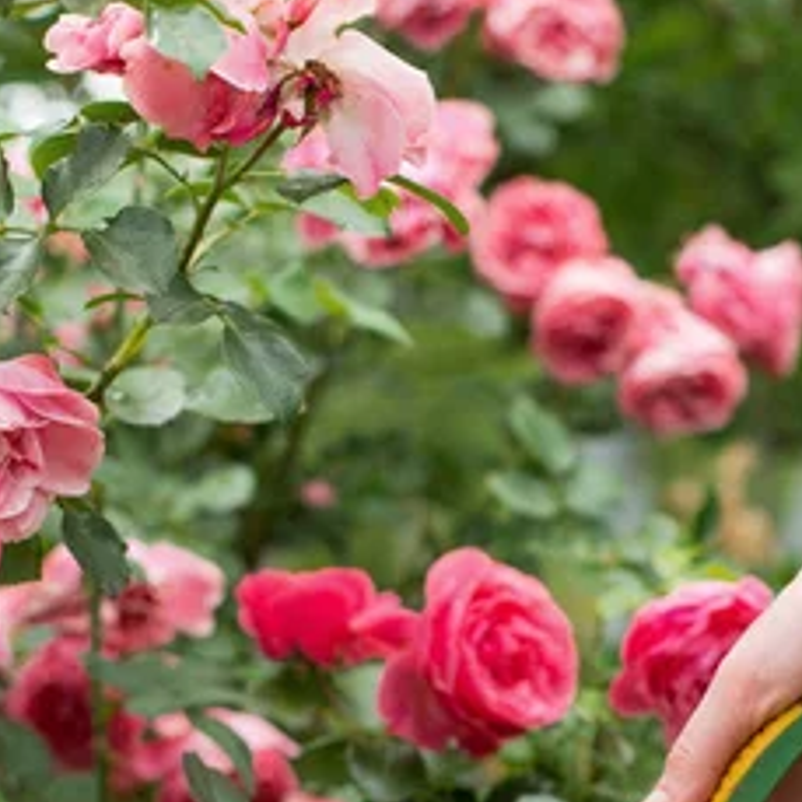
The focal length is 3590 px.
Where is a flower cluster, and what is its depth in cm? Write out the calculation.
Location: (257, 61)
Edges: (68, 15), (432, 127)
Size in the image = sqrt((432 - 68)^2 + (127 - 15)^2) = 381 px
Physical size: about 12.3 cm
Distance from the camera = focal length * physical size / size in the image = 3590 * 12.3 / 381 = 115.9 cm
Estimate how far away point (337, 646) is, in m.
1.429
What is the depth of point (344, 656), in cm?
143.5
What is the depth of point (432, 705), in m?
1.370
